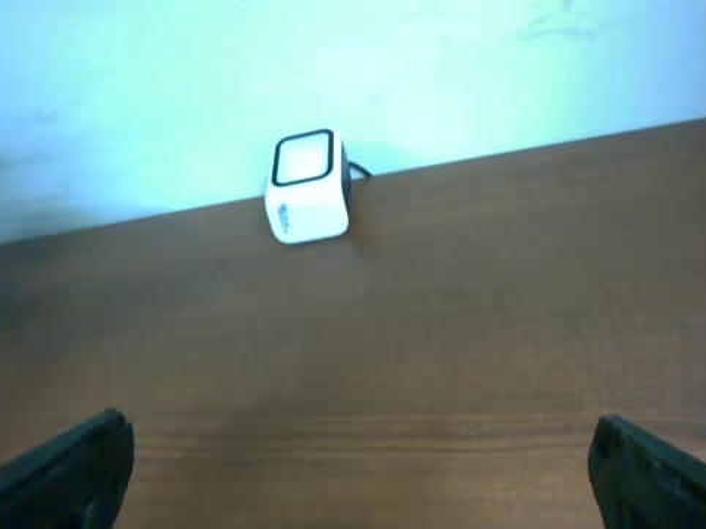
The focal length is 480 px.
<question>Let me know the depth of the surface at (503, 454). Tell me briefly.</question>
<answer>The surface at (503, 454) lies at roughly 29.0 cm from the camera.</answer>
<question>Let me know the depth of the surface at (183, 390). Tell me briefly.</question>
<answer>The surface at (183, 390) lies at roughly 40.9 cm from the camera.</answer>
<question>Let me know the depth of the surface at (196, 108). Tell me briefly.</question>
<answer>The surface at (196, 108) lies at roughly 63.2 cm from the camera.</answer>
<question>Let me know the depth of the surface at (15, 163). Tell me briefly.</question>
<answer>The surface at (15, 163) lies at roughly 71.6 cm from the camera.</answer>
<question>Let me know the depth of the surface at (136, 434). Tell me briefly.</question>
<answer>The surface at (136, 434) lies at roughly 38.1 cm from the camera.</answer>
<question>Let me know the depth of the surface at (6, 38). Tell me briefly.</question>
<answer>The surface at (6, 38) lies at roughly 60.8 cm from the camera.</answer>
